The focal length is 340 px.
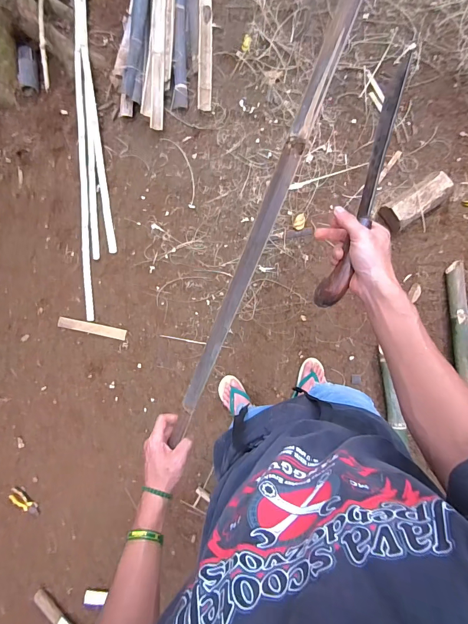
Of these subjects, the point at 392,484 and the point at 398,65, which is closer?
the point at 392,484

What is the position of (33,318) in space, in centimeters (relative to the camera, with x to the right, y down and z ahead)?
(-93.6, 3.2, 157.9)

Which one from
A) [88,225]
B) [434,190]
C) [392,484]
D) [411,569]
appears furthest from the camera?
[88,225]

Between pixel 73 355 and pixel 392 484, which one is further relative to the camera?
pixel 73 355

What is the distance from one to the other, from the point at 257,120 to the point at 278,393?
4.178 feet

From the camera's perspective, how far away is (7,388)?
5.075 feet

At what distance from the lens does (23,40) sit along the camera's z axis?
1697mm

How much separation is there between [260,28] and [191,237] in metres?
1.040

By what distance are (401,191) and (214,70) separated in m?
1.067

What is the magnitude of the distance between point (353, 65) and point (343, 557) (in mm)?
2046

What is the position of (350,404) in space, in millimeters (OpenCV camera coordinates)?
(230, 182, 670)

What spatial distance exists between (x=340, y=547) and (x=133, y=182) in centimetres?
167.5

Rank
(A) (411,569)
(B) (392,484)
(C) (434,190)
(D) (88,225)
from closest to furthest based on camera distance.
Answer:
(A) (411,569) < (B) (392,484) < (C) (434,190) < (D) (88,225)

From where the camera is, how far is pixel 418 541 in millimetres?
236

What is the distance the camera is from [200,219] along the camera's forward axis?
157.3 cm

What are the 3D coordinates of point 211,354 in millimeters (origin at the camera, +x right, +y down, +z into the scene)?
(-36, 68, 537)

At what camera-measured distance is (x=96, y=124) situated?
65.32 inches

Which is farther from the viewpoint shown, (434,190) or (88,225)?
(88,225)

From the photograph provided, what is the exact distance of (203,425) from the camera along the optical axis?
143.6 centimetres

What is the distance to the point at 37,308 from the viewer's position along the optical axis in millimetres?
1569

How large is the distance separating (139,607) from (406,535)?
0.394m

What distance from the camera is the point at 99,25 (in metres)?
1.721

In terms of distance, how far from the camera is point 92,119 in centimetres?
165.8
